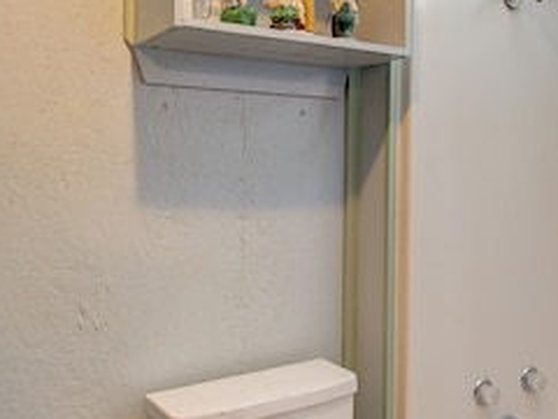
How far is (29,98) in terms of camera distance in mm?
1352

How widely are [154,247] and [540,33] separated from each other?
1.37 m

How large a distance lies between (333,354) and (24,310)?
33.8 inches

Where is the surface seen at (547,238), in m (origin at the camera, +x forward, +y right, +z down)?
(1.99, 0.86, 0.09)

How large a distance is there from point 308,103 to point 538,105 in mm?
780

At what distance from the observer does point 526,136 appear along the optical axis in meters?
1.93

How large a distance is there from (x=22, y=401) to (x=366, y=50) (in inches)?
44.5

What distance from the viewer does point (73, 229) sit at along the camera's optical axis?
4.67 ft

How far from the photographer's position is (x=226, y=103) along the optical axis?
1578 millimetres

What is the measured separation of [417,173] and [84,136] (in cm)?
88

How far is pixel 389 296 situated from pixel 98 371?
2.52ft

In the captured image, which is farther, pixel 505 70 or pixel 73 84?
pixel 505 70

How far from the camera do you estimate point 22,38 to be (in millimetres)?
1334

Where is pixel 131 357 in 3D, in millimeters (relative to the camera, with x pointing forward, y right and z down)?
(1511, -356, 349)

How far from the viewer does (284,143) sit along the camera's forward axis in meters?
1.67

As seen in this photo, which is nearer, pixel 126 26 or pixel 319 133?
pixel 126 26

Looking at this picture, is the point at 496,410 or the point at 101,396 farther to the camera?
the point at 496,410

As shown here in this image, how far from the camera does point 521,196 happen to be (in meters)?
1.92

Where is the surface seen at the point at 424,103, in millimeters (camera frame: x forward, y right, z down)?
(1711, 403, -299)

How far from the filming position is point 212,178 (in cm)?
158

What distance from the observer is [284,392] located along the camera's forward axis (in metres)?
1.49
